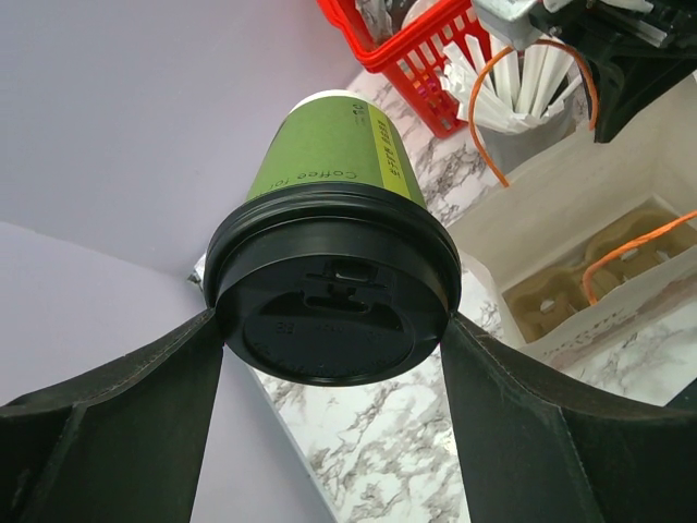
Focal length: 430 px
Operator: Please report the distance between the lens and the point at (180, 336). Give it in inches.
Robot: 4.6 inches.
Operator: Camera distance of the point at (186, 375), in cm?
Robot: 11.1 centimeters.
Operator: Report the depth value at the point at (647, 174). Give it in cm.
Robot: 44.2 centimeters.
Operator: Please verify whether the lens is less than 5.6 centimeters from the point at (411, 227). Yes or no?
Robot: No.
